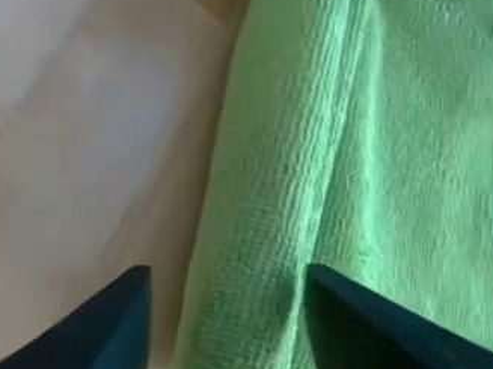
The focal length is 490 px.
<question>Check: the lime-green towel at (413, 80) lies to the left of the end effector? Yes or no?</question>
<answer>no</answer>
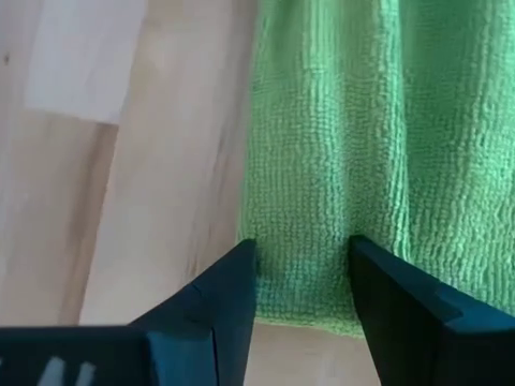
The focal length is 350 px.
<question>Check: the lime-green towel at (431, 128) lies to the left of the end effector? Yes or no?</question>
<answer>no</answer>
